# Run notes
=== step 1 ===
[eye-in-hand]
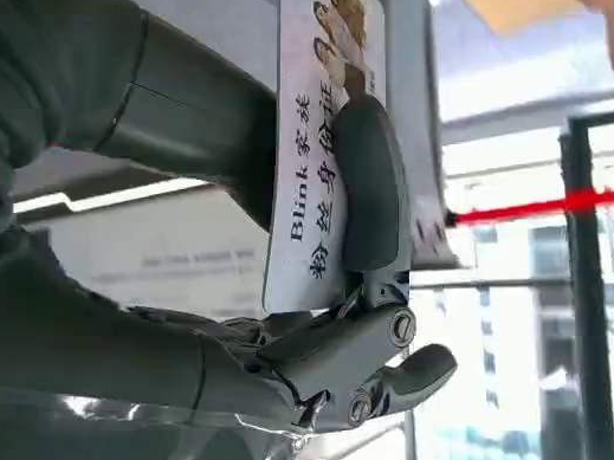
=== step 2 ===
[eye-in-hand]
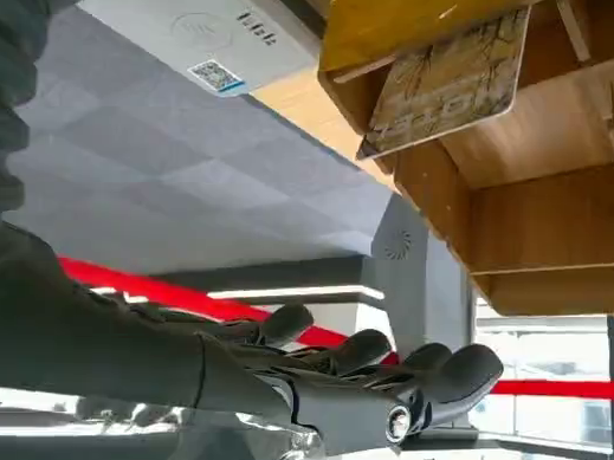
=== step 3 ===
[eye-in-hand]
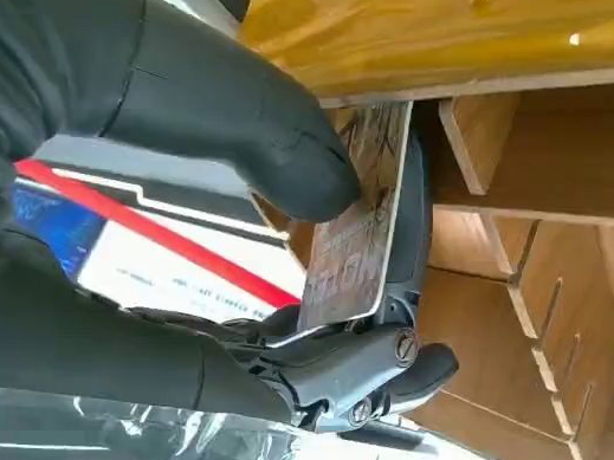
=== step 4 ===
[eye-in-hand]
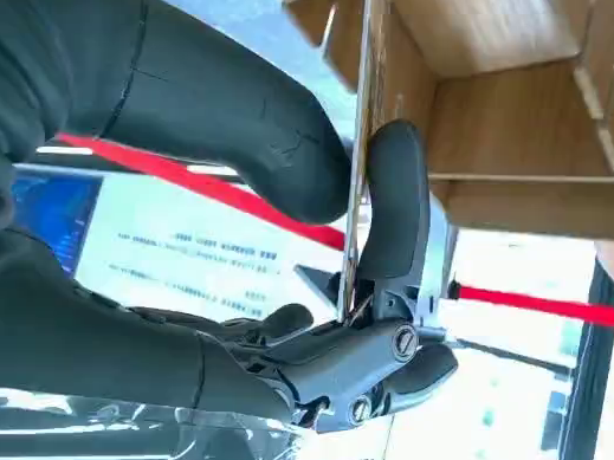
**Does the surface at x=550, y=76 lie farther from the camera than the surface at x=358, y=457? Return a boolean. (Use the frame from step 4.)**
False

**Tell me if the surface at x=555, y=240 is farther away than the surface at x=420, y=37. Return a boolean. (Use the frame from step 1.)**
True

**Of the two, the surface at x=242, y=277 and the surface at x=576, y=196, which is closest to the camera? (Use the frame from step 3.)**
The surface at x=576, y=196

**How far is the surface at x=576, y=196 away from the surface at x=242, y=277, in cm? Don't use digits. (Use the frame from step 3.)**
Ninety-seven centimetres

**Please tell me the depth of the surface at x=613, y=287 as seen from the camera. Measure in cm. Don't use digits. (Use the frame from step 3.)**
Seventeen centimetres

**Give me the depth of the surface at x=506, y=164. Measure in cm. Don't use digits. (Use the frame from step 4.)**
Twenty-one centimetres

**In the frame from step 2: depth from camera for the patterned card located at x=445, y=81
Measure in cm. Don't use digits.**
Sixteen centimetres

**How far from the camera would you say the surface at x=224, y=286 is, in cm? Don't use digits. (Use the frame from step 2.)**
Four hundred twelve centimetres

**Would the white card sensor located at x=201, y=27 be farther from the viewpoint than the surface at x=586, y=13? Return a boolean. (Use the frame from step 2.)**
True

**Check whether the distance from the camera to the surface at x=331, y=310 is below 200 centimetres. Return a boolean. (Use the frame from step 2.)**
False

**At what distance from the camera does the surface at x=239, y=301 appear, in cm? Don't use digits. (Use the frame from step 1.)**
Three hundred sixty centimetres

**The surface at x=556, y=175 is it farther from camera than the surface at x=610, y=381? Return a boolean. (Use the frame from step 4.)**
False

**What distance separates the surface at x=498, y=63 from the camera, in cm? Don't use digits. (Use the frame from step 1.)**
Two hundred fifty-two centimetres

